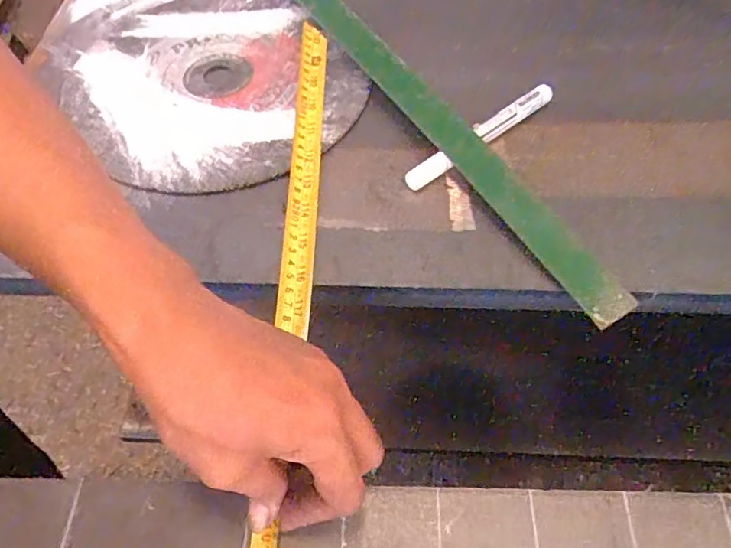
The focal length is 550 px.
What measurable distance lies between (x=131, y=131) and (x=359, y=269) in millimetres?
227

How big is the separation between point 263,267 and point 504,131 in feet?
0.687

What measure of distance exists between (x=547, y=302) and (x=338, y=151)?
7.52 inches

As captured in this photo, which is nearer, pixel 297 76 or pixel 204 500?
pixel 204 500

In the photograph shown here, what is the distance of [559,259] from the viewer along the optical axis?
1.395 ft

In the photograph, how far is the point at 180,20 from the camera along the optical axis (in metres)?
0.515

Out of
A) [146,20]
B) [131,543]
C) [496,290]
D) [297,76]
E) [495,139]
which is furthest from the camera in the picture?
[146,20]

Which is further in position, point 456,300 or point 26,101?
point 456,300

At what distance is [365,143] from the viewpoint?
42.2 cm

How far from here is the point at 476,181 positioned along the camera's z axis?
0.398m

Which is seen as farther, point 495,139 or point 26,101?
point 495,139

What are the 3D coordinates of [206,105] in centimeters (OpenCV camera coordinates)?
(-13.1, -13.8, 45.0)

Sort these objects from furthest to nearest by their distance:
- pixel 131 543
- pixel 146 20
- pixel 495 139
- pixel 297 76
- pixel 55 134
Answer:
1. pixel 146 20
2. pixel 297 76
3. pixel 495 139
4. pixel 131 543
5. pixel 55 134

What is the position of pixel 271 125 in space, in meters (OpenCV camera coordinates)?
(-0.073, -0.115, 0.427)

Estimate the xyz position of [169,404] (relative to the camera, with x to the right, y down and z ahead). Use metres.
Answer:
(-0.080, 0.053, 0.224)

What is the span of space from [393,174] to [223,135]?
0.137m

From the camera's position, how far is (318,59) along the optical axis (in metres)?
0.457

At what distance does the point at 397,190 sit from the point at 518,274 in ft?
0.344

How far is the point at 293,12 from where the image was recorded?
0.502 meters

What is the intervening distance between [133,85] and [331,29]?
174 millimetres

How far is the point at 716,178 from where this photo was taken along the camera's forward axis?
0.398 meters

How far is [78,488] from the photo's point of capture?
29.8 centimetres

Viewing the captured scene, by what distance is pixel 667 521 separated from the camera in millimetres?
280
